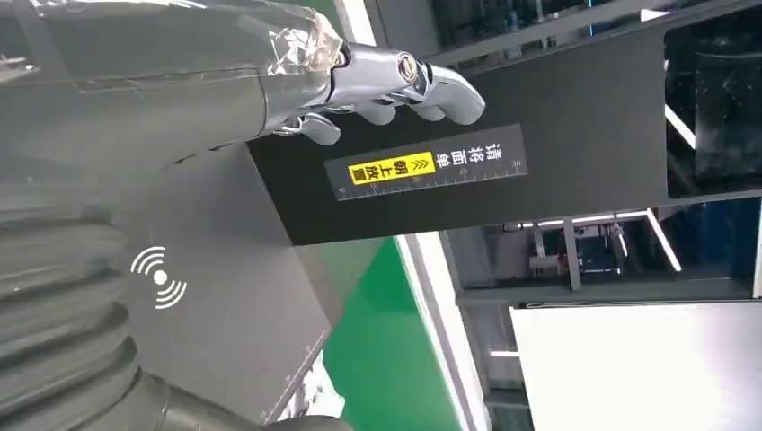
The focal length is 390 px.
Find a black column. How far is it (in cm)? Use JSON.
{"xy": [539, 100], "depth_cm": 31.9}
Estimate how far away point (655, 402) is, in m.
2.58
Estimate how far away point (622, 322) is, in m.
2.49
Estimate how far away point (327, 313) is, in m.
0.55
